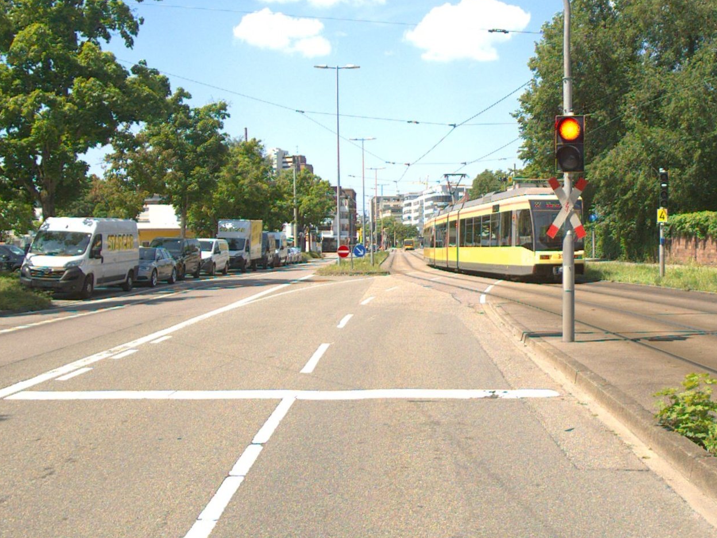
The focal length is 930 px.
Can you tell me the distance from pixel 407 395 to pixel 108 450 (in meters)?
3.33

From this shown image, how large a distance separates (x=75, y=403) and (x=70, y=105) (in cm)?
2785

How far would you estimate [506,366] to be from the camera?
1120 cm

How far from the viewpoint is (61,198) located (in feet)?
118

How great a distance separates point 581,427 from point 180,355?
683cm

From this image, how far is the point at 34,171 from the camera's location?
35.8m

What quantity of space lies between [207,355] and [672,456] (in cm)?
762

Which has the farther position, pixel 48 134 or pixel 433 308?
pixel 48 134

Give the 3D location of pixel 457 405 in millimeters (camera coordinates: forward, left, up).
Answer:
(8760, -934, -1224)

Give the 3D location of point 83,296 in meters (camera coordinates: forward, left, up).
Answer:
(29.88, 8.61, -0.81)

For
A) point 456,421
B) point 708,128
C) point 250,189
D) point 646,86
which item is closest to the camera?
point 456,421

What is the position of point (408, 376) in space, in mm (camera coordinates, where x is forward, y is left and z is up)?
(10533, -570, -1157)

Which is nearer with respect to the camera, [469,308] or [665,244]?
[469,308]

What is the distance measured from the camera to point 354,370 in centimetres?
1124

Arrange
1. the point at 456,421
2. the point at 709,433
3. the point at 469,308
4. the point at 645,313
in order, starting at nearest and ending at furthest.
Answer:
the point at 709,433 → the point at 456,421 → the point at 645,313 → the point at 469,308

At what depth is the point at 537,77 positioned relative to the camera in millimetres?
57306

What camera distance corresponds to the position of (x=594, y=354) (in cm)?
1113

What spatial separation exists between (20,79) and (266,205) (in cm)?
4066

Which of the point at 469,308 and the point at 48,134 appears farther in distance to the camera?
the point at 48,134

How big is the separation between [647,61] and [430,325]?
133 feet

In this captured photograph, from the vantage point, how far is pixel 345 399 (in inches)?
361

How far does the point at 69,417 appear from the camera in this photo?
27.4ft

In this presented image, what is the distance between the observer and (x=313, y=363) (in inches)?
461
